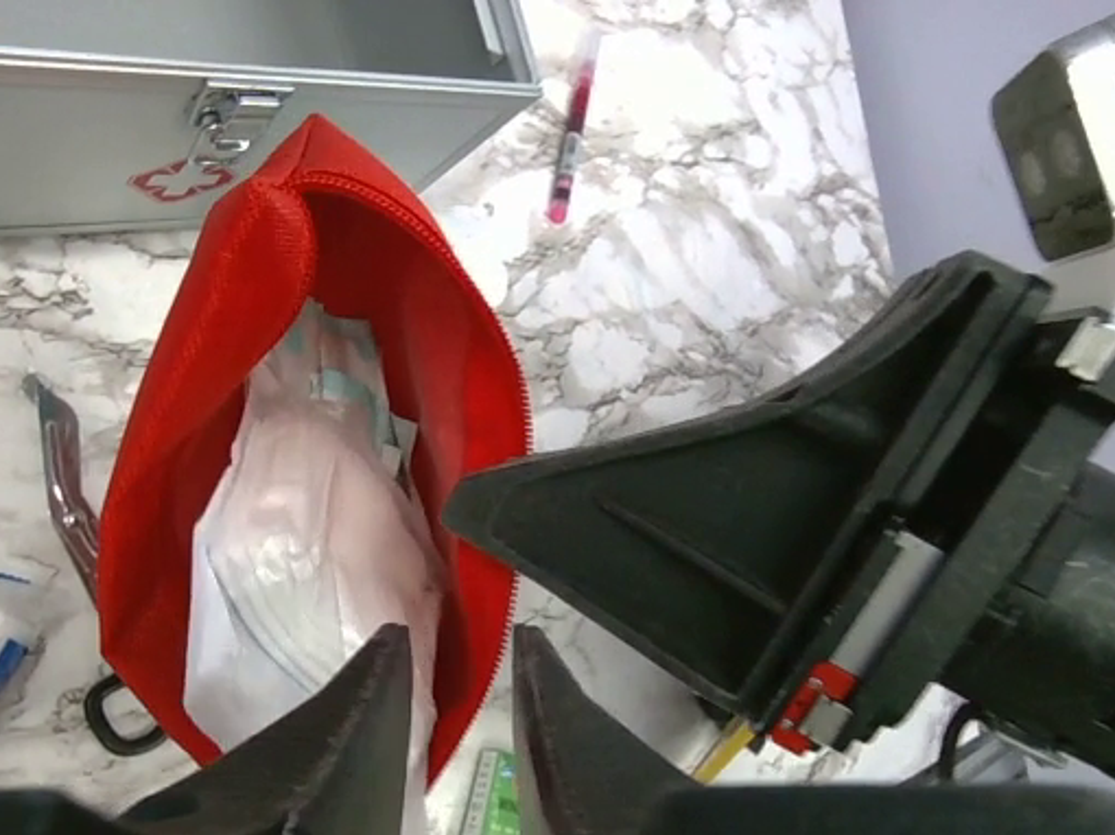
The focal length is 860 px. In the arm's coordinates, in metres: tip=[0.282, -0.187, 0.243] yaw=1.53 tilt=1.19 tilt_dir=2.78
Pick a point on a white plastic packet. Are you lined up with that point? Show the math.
White plastic packet: at (311, 545)
Where the gripper would land if it went straight down: (119, 681)
Error right in the picture ≈ -0.007 m (measured in the arm's xy plane; from this camera angle, the point appears right of the landing spot)
Error up in the picture ≈ 0.024 m
Picture right, in the arm's axes = (cos(yaw), sin(yaw)) = (cos(1.53), sin(1.53)) = (0.041, 0.999)
Picture up, in the arm's axes = (-sin(yaw), cos(yaw)) = (-0.999, 0.041)
Move = error right × picture right + error up × picture up = -0.007 × (0.041, 0.999) + 0.024 × (-0.999, 0.041) = (-0.024, -0.006) m
New position = tip + move = (0.282, -0.187) + (-0.024, -0.006) = (0.258, -0.193) m
Length of the move = √((-0.024)² + (-0.006)²) = 0.025 m
Lined up (within 0.02 m)? 0.025 ≥ 0.02, so no
